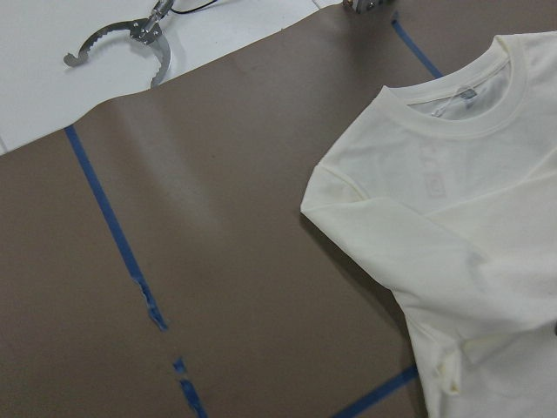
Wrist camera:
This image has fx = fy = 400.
From this vantage point, how far off is the point at (x=98, y=337)?
(A) 14.0 centimetres
(B) 8.7 centimetres
(C) 22.6 centimetres
(D) 36.3 centimetres
(D) 36.3 centimetres
Estimate how far the point at (x=174, y=180) lies from the point at (x=24, y=124) in the physical scene.
(A) 57.7 centimetres
(B) 215.3 centimetres
(C) 111.4 centimetres
(D) 29.8 centimetres
(D) 29.8 centimetres
Compute the depth of the point at (x=24, y=124) in camera coordinates.
(A) 119.4 centimetres
(B) 56.4 centimetres
(B) 56.4 centimetres
Figure out whether the point at (x=521, y=387) or the point at (x=174, y=180) is nearer the camera.
(A) the point at (x=521, y=387)
(B) the point at (x=174, y=180)
(A) the point at (x=521, y=387)
Depth estimate for the point at (x=414, y=221), please.
(A) 20.4 centimetres
(B) 40.4 centimetres
(B) 40.4 centimetres
What's the z-distance of the point at (x=499, y=323) from the camera?
(A) 17.6 centimetres
(B) 37.0 centimetres
(B) 37.0 centimetres
the depth at the point at (x=474, y=43)?
(A) 49.5 centimetres
(B) 22.9 centimetres
(C) 4.9 centimetres
(D) 10.6 centimetres
(A) 49.5 centimetres
Report the point-to-point distance between the point at (x=414, y=221) and the point at (x=521, y=387).
(A) 9.6 centimetres
(B) 5.5 centimetres
(C) 30.1 centimetres
(D) 17.0 centimetres
(D) 17.0 centimetres
